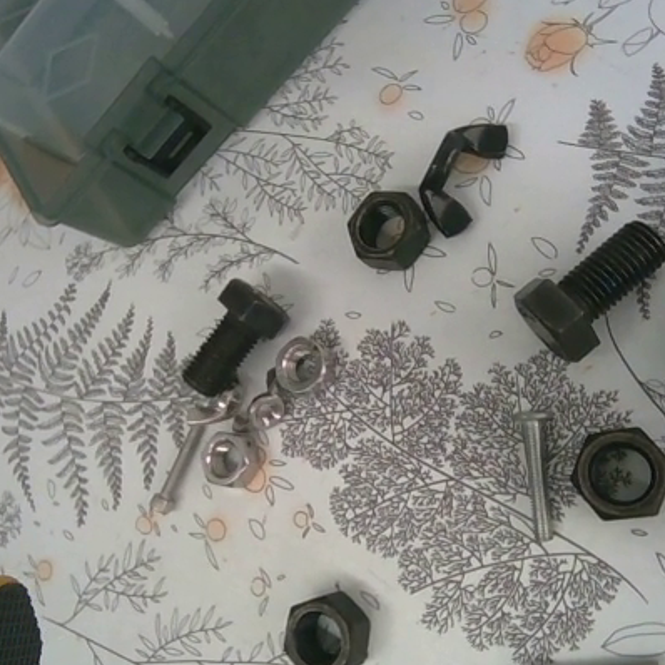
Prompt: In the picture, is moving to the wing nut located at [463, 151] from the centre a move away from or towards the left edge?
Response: Away from

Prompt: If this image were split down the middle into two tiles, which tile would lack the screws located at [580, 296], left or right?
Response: Left

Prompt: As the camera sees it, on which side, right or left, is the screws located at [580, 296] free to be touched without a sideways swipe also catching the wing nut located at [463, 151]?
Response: Right

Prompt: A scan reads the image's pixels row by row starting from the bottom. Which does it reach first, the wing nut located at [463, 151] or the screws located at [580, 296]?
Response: The screws

